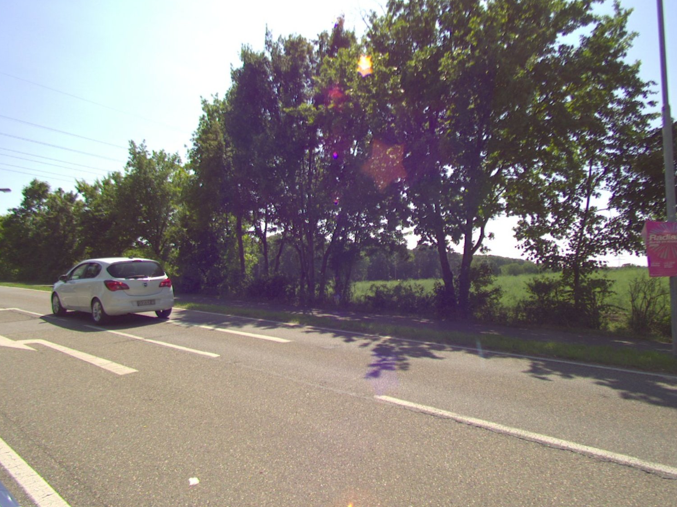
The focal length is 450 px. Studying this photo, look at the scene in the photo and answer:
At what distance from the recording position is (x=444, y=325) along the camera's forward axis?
12214mm

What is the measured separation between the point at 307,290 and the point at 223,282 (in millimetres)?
5992

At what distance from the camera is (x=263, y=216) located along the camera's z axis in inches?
714

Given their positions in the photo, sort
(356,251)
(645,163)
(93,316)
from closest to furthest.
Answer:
(93,316)
(645,163)
(356,251)

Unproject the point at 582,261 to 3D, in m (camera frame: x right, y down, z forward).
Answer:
(6.85, 0.21, 12.70)

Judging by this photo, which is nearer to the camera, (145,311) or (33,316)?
(145,311)

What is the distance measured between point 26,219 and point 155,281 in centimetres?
4237

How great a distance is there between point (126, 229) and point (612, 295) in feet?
89.7

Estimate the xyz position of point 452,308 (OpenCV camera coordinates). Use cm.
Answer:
(361, 170, 1434)

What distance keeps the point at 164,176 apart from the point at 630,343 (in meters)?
27.1

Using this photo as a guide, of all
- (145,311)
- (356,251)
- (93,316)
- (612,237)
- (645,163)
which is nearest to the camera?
(145,311)

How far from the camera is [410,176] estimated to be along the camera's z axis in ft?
41.1

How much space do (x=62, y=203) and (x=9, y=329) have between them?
33176 mm

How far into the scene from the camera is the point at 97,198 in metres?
28.8

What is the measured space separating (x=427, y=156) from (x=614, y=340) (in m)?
6.05

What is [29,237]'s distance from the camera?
124 ft

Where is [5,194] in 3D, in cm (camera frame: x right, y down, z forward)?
(-2289, -392, 3041)

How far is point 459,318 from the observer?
544 inches

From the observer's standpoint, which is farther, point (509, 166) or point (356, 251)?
point (356, 251)

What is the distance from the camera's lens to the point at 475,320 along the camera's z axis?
13380 mm

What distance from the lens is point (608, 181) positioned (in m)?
12.6

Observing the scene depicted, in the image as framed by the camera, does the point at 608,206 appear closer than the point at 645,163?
No

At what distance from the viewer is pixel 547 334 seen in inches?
428
